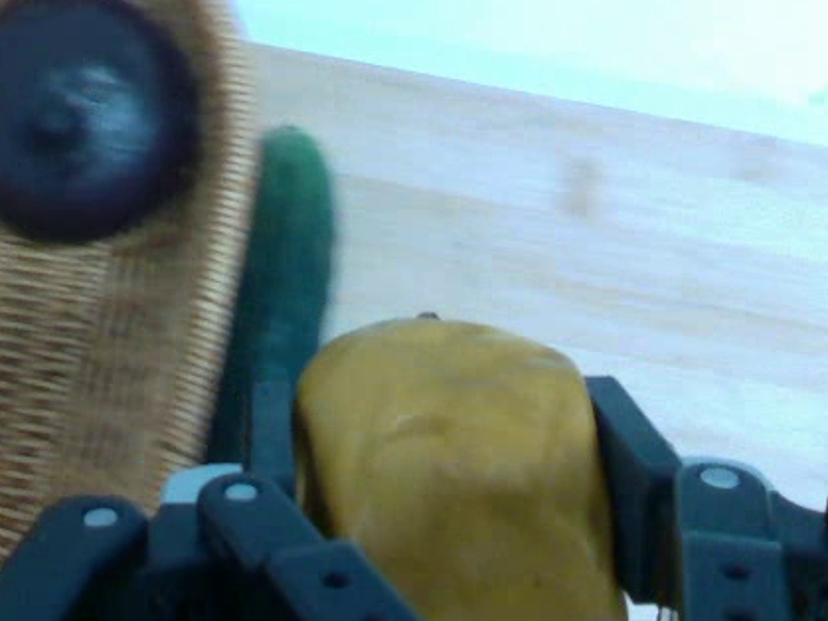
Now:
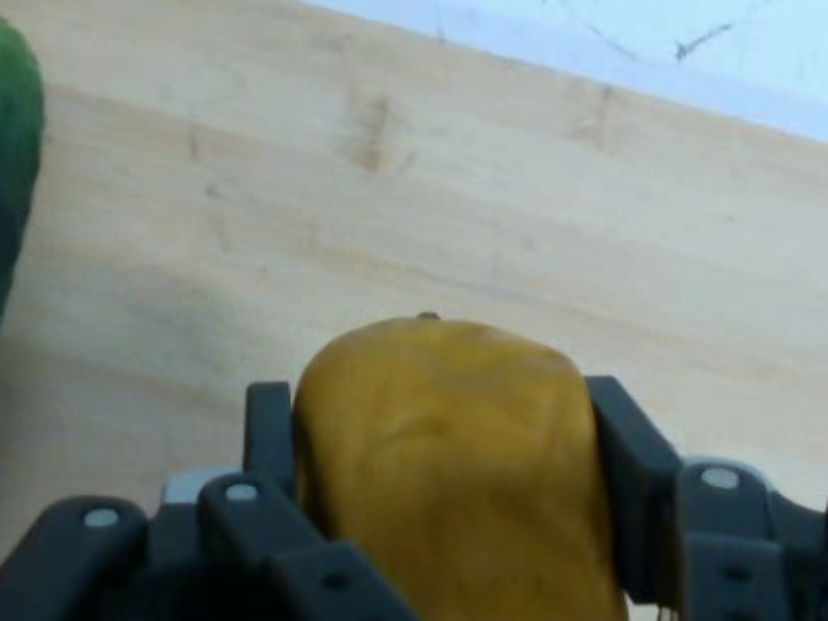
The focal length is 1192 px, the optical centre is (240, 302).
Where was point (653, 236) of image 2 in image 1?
[809, 252]
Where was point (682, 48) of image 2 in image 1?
[818, 99]
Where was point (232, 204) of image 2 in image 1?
[476, 252]
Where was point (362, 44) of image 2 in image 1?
[564, 119]
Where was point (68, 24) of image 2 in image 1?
[338, 124]
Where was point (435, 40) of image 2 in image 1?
[622, 111]
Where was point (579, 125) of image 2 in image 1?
[743, 169]
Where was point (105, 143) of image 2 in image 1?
[375, 213]
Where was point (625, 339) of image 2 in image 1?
[795, 334]
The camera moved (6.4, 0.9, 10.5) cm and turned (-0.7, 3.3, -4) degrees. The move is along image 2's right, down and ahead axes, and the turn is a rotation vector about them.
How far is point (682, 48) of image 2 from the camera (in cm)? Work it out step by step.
Same point in image 1: (818, 99)
Lens distortion: small
With the camera's turn undone = (818, 99) rotated by (0.7, -3.3, 4) degrees = (749, 127)
Parallax in y = 127 - 48 = 79 px
Pixels from centre = 127 - 302 = -175 px
Depth = (focal length × move down - pixels from centre × move ahead) / parallax = (1192 × 0.9 - (-175) × 10.5) / 79 = (1072.8 - (-1837.5)) / 79 = 2910.3 / 79 = 36.8 cm
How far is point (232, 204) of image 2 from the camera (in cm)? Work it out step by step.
Same point in image 1: (476, 252)
Lens distortion: small
With the camera's turn undone = (476, 252) rotated by (0.7, -3.3, 4) degrees = (409, 252)
Parallax in x = 409 - 232 = 177 px
Pixels from centre = 409 - 240 = 169 px
Depth = (focal length × move right - pixels from centre × move ahead) / parallax = (1192 × 6.4 - 169 × 10.5) / 177 = (7628.8 - 1774.5) / 177 = 5854.3 / 177 = 33.1 cm
